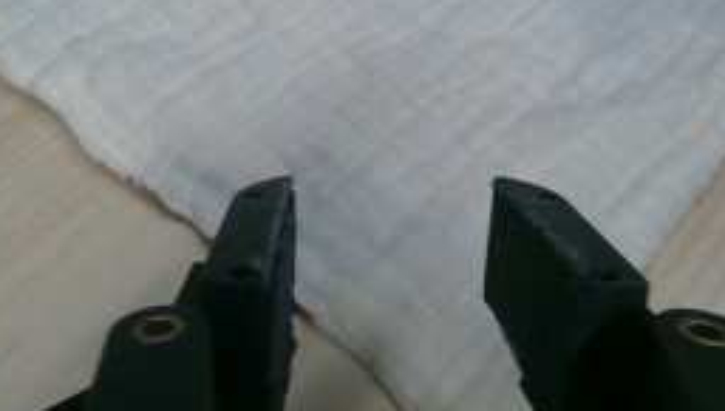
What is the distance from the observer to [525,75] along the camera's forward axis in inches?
7.29

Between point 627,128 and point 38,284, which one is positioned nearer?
point 38,284

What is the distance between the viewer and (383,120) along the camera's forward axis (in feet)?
0.570

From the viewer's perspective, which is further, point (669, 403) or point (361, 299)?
point (361, 299)

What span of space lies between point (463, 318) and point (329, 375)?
0.115 feet

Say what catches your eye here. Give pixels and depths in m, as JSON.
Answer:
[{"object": "cloth", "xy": [378, 21], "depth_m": 0.189}]

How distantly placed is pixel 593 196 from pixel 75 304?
13.6 centimetres

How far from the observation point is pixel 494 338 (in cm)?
15.0

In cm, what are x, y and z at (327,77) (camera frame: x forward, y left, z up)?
(17.8, 1.0, 3.7)

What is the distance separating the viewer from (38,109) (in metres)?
0.165

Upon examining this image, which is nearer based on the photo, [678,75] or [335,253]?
[335,253]

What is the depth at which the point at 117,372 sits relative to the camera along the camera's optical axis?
2.39 inches

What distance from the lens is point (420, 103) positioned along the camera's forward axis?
177 mm

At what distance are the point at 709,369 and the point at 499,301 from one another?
4.0 centimetres

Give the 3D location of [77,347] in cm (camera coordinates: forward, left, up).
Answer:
(14.0, 6.6, -3.3)

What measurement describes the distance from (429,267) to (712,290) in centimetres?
7.3

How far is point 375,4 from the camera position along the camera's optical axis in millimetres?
192

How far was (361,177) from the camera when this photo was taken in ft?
0.543
